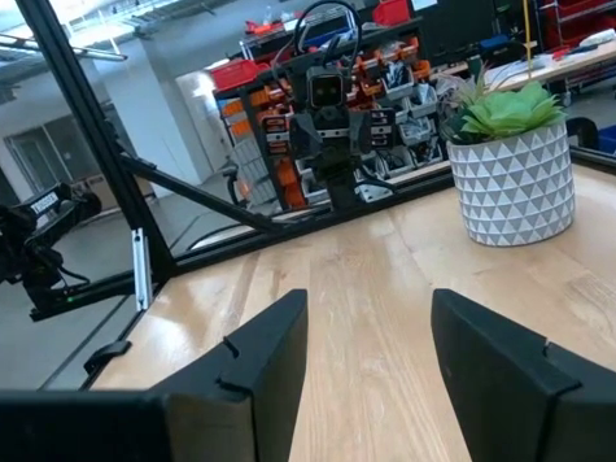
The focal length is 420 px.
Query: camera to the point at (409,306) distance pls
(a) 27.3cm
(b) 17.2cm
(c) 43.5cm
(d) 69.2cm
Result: c
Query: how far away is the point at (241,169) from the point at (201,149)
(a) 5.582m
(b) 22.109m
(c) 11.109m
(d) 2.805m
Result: d
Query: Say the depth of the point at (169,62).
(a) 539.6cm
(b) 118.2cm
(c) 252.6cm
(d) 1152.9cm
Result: a
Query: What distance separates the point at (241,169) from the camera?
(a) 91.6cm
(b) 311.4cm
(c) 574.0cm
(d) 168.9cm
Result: b
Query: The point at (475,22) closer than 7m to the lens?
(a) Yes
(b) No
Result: a
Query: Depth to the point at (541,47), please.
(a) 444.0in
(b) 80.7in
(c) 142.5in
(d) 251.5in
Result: c
